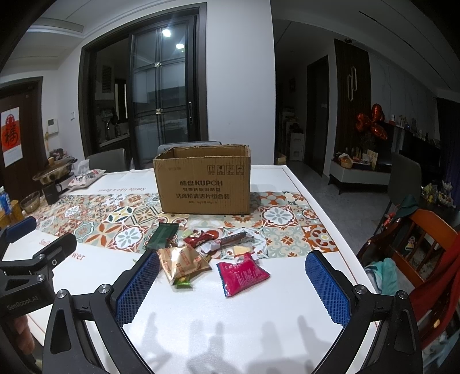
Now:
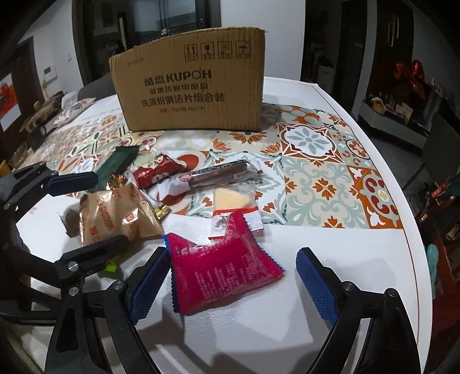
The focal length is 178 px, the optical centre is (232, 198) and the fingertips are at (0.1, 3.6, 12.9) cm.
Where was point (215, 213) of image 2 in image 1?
[235, 256]
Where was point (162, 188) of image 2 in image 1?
[204, 247]
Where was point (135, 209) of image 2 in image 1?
[199, 255]
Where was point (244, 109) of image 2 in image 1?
[240, 202]
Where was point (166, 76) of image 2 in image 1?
[195, 181]
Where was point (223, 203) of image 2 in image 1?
[238, 252]
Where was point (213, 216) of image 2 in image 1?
[235, 257]
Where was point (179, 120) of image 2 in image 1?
[201, 208]
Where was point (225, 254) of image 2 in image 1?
[246, 265]
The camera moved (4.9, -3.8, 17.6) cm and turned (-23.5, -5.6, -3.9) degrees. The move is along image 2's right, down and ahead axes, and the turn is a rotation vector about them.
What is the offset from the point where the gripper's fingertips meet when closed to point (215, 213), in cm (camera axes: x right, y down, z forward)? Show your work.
In image 1: (235, 256)
Lens distortion: small
With the camera's turn undone = (235, 256) rotated by (23.5, 5.6, 3.9) degrees = (251, 182)
Shift in x = 251 - 215 = 36 px
Pixels from centre = 251 - 232 = 19 px
Depth = (focal length * move right - pixels from centre * move ahead) / shift = (178 * 4.9 - 19 * 17.6) / 36 = (872.2 - 334.4) / 36 = 537.8 / 36 = 14.9 cm
Right of the camera = (x - centre x) * depth / focal length = (215 - 232) * 14.9 / 178 = -1.4 cm
Down from the camera = (y - centre y) * depth / focal length = (213 - 198) * 14.9 / 178 = 1.3 cm
From the fingertips = (right, down, depth) - fingertips = (-1.4, 1.3, 14.9) - (0.1, 3.6, 12.9) = (-1.5, -2.3, 2.0) cm
If I closed now, would that point be between the fingertips? no
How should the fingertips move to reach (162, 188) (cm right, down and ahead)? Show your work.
In image 1: (204, 247)
Lens distortion: small
With the camera's turn undone = (204, 247) rotated by (23.5, 5.6, 3.9) degrees = (222, 171)
Shift in x = 222 - 162 = 60 px
Pixels from centre = 222 - 232 = -10 px
Depth = (focal length * move right - pixels from centre * move ahead) / shift = (178 * 4.9 - (-10) * 17.6) / 60 = (872.2 - (-176)) / 60 = 1048.2 / 60 = 17.5 cm
Right of the camera ≈ -7.3 cm
Down from the camera ≈ -1.0 cm
From the fingertips = (right, down, depth) - fingertips = (-7.3, -1.0, 17.5) - (0.1, 3.6, 12.9) = (-7.4, -4.6, 4.6) cm
If I closed now, would that point be between the fingertips? no
